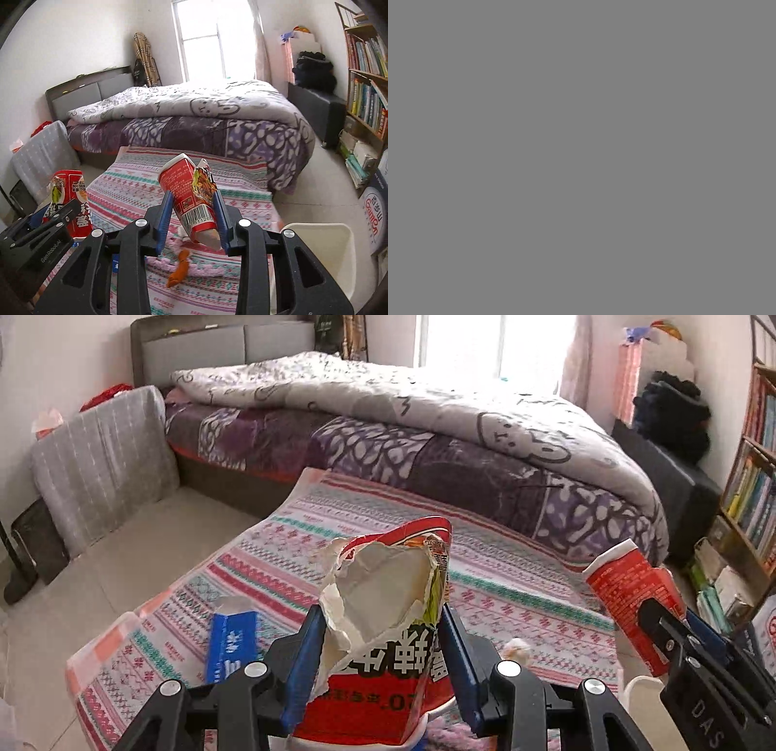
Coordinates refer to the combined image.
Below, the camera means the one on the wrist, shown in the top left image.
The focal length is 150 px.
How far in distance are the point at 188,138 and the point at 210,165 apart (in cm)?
14.9

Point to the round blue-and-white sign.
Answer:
(372, 216)

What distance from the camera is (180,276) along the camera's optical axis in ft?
0.633

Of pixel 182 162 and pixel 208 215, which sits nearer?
pixel 208 215

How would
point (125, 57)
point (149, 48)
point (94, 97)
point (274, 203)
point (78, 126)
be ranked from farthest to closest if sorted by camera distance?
1. point (149, 48)
2. point (125, 57)
3. point (94, 97)
4. point (78, 126)
5. point (274, 203)

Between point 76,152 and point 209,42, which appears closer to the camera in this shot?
point 76,152

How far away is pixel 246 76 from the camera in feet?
6.976

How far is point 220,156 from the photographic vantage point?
527 millimetres

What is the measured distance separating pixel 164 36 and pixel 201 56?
844mm

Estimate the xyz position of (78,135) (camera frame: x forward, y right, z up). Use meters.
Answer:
(0.964, -0.966, 0.190)

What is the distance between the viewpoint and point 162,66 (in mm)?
2416

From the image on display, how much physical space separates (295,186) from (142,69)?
264.0 cm

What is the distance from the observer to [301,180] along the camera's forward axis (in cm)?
68.3

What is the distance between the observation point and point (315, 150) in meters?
0.871

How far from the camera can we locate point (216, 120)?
1.829ft

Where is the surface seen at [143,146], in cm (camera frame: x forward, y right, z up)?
(65.7, -23.0, 5.8)

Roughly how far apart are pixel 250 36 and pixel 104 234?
2727 millimetres

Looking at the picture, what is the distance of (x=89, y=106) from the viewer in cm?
130.5
